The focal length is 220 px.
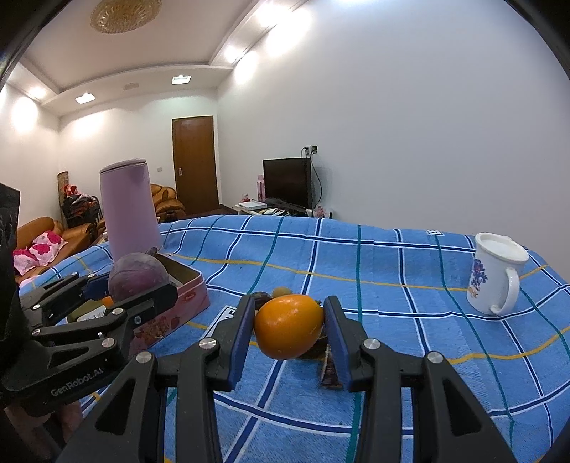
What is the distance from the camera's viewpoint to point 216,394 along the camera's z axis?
0.15 meters

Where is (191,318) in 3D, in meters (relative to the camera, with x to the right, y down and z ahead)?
(-0.124, 0.094, 0.253)

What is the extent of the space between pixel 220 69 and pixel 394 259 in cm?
415.9

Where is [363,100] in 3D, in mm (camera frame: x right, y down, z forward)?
(529, -1019, 1230)

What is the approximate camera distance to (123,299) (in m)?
0.11

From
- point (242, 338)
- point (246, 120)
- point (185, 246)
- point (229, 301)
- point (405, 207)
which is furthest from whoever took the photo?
point (246, 120)

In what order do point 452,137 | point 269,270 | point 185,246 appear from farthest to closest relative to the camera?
point 452,137 > point 185,246 > point 269,270

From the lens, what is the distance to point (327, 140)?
1.63 meters

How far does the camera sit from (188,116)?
3.50 metres

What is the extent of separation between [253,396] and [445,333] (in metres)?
0.22

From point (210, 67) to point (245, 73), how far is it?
0.84 m

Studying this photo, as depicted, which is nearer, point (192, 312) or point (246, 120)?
point (192, 312)

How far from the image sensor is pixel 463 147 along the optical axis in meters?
0.79

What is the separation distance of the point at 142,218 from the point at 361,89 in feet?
5.16

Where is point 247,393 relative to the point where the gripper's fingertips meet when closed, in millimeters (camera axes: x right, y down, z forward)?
(-36, 91, 26)

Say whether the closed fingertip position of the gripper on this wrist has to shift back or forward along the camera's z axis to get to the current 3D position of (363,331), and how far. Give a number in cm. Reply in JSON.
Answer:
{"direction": "back", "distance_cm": 4.3}

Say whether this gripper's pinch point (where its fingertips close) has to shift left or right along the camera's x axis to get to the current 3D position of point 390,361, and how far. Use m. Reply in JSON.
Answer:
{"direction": "right", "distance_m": 0.035}

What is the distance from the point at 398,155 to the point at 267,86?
1.91 meters

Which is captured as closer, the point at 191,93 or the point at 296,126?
the point at 296,126

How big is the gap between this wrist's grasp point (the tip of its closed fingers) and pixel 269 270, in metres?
0.23

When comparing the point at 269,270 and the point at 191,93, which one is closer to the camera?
the point at 269,270

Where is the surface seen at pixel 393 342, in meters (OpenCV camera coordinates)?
(0.113, 0.104, 0.199)

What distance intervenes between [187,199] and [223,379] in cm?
456.2

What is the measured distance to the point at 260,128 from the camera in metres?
2.46

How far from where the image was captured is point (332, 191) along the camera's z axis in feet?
5.71

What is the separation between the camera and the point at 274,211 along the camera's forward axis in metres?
2.14

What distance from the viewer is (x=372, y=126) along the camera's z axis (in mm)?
1253
